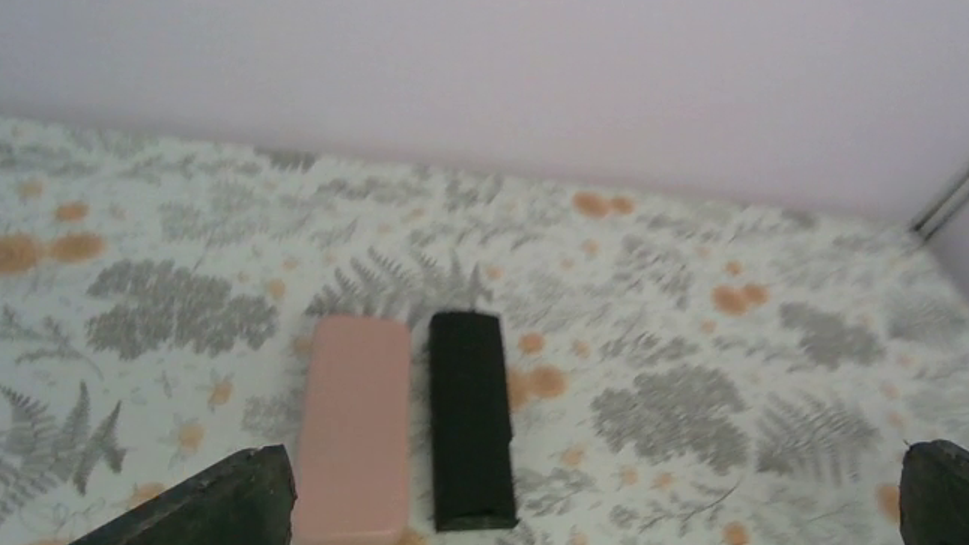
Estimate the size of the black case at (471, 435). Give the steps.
Actual size ~ 16.3 cm
Opposite edges: (465, 312), (476, 529)
Size in pixels = sqrt((476 - 465)**2 + (529 - 312)**2) = 217 px
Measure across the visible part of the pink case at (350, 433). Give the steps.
Actual size ~ 6.6 cm
Opposite edges: (299, 433), (407, 435)
Size in pixels = sqrt((407 - 299)**2 + (435 - 433)**2) = 108 px
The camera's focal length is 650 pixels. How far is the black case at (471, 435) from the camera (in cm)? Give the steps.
Depth = focal length * actual size / size in pixels = 650 * 16.3 / 217 = 48.8 cm
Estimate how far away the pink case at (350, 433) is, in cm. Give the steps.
Depth = focal length * actual size / size in pixels = 650 * 6.6 / 108 = 39.7 cm
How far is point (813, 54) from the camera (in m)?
0.68
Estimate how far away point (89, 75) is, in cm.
53.5
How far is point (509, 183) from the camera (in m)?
0.69
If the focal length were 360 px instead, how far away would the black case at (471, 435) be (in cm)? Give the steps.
Depth = focal length * actual size / size in pixels = 360 * 16.3 / 217 = 27.0 cm
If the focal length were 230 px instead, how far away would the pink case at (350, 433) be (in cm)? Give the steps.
Depth = focal length * actual size / size in pixels = 230 * 6.6 / 108 = 14.1 cm
